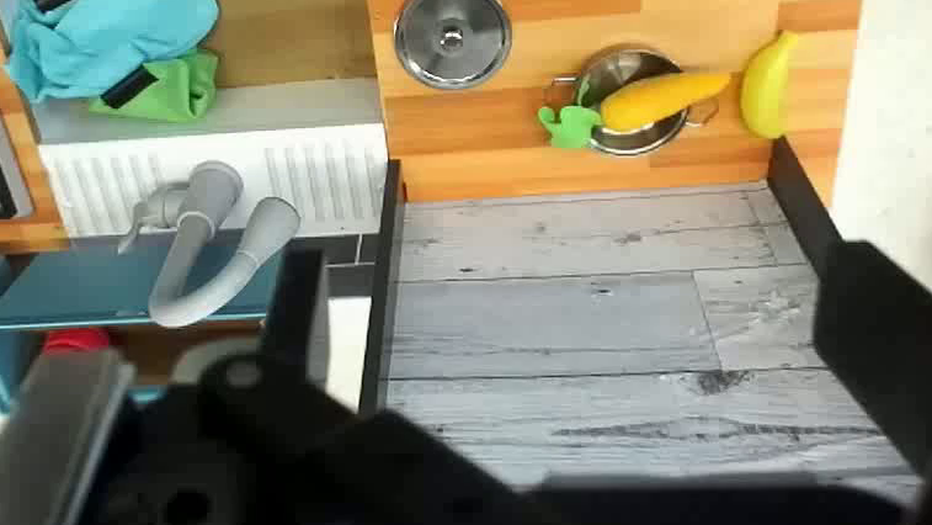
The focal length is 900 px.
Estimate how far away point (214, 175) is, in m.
0.869
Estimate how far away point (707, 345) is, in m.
0.645
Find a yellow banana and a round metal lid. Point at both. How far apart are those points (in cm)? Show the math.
Yellow banana: at (765, 80), depth: about 75.2 cm
Round metal lid: at (453, 25), depth: about 75.2 cm
Offset across the image: about 26.3 cm
Depth offset = 75.2 - 75.2 = 0.0 cm
Distance = sqrt(offset across the image^2 + depth offset^2) = sqrt(26.3^2 + 0.0^2) = 26.3 cm
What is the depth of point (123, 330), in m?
0.888
